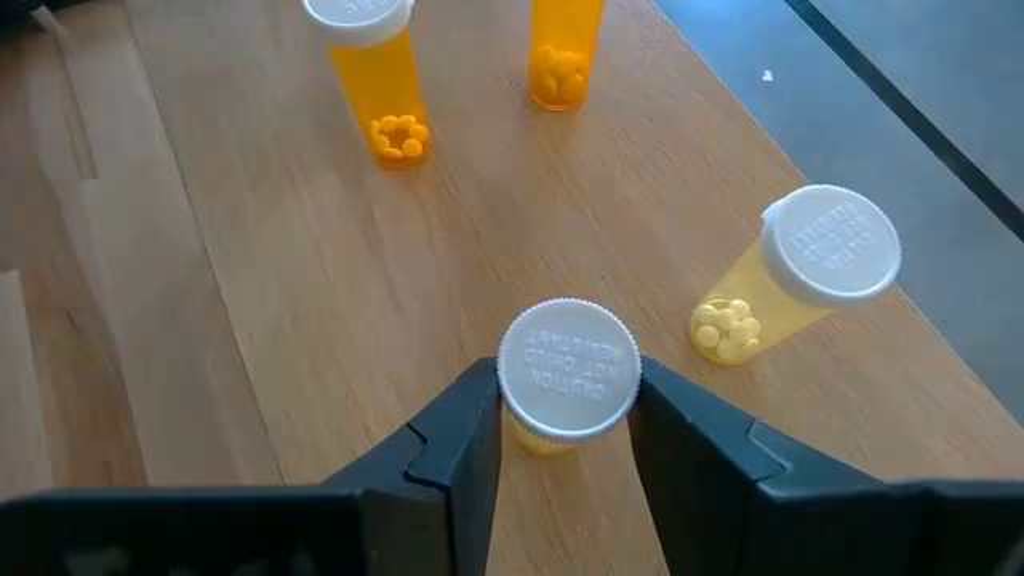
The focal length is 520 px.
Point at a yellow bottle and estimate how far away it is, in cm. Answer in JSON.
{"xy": [820, 264], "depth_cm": 10.2}
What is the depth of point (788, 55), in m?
1.520
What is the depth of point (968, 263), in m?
1.277
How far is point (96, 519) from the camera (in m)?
0.034
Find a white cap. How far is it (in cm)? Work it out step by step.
Position in the image: (567, 352)
Opposite edges: (498, 370), (639, 370)
Span in the image = 639 − 498 = 141 px
Physical span ≈ 2.6 cm
Depth = focal length × physical span ÷ span in the image = 520 × 2.6 ÷ 141 = 9.6 cm
